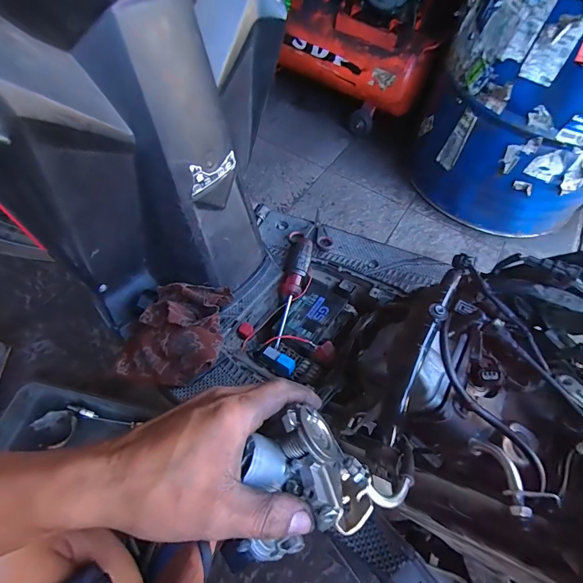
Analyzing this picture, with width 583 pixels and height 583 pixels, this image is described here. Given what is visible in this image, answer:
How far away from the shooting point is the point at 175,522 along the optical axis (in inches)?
7.31

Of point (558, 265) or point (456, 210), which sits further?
point (456, 210)

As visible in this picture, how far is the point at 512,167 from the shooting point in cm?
85.5

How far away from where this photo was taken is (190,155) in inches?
14.47

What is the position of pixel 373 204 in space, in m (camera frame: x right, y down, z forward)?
(0.254, -0.270, 1.060)

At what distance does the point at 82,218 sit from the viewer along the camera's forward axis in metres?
0.35

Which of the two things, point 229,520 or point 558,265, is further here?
point 558,265

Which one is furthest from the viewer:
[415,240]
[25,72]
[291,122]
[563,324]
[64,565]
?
[291,122]

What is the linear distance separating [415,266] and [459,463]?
28.5cm

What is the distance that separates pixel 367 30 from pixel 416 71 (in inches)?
7.64

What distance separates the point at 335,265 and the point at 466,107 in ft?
2.07

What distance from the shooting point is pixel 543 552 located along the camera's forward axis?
20.6 centimetres

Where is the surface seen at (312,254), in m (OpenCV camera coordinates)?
(0.035, -0.063, 0.577)

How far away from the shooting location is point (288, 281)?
53.9cm

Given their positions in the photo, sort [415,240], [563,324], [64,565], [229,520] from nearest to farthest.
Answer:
1. [229,520]
2. [64,565]
3. [563,324]
4. [415,240]

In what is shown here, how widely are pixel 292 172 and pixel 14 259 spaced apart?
799 mm

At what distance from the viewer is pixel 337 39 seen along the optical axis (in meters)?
1.08

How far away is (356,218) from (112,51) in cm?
81.7

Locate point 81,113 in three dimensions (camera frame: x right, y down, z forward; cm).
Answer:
(-17.6, -14.9, 28.5)

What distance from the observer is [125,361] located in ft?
1.48

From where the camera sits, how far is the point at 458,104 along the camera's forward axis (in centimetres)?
87.9

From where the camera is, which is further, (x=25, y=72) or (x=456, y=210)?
(x=456, y=210)

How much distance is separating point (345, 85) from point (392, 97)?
6.54 inches
